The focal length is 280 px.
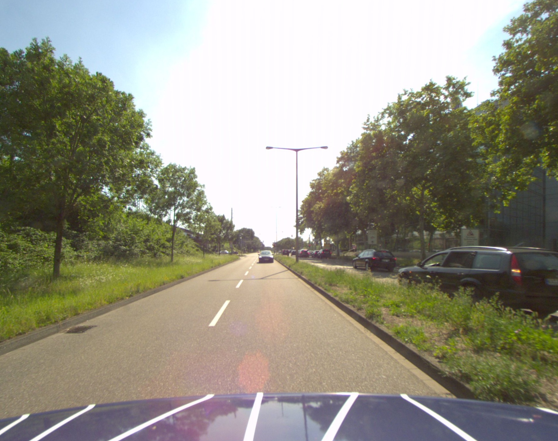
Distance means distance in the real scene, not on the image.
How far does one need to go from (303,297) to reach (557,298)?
615 cm

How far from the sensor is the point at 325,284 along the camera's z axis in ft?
33.2

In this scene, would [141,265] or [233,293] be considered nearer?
[233,293]

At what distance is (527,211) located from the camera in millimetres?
48102

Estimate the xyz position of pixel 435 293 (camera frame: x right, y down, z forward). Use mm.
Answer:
(3455, 1642, 6362)

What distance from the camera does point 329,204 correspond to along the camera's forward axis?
141 feet

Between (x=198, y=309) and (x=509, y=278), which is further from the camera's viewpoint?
(x=198, y=309)

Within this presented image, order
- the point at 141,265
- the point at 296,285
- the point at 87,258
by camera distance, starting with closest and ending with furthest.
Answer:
the point at 296,285 → the point at 87,258 → the point at 141,265

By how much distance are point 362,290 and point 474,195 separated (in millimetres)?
18462

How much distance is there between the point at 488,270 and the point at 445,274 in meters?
1.29

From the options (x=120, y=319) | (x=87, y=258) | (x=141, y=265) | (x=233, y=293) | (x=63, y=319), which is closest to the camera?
(x=63, y=319)

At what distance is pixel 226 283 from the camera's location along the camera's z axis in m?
13.9

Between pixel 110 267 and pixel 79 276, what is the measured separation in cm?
388

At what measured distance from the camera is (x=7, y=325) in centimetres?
470

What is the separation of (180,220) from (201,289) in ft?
55.5

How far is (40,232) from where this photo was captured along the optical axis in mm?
16220

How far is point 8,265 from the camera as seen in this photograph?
35.4 ft

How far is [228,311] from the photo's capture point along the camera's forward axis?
7.40 metres

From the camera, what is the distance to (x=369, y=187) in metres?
26.9

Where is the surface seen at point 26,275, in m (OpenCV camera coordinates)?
(-10.63, 2.27, 10.87)

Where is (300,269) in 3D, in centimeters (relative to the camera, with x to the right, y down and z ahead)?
(135, 332, 1893)

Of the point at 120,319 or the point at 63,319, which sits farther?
the point at 120,319

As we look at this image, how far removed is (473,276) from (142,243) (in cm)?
2635
